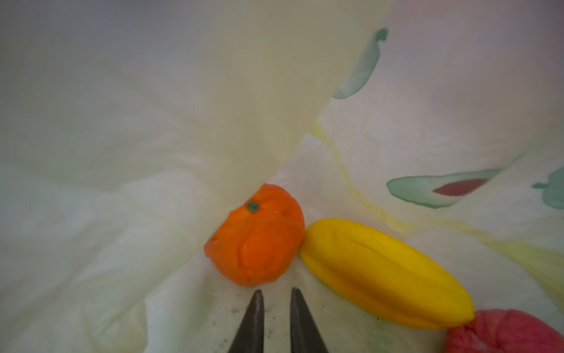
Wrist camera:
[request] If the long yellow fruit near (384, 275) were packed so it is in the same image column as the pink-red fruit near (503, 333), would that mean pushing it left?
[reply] no
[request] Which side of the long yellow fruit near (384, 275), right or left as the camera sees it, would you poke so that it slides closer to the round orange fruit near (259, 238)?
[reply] right
